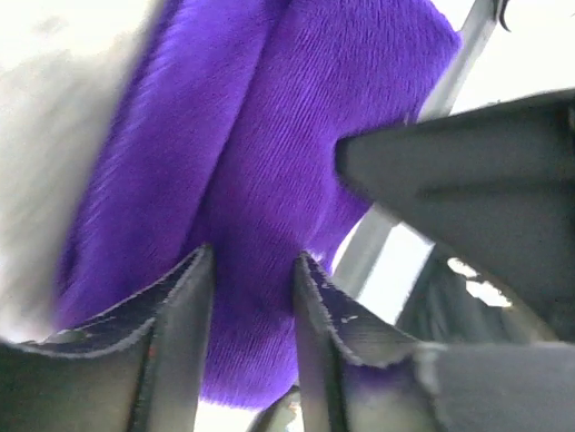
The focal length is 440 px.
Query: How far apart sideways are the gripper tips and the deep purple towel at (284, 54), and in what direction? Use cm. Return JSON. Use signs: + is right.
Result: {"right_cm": 1.0}
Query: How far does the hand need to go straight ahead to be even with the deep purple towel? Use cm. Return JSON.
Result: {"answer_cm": 4.5}
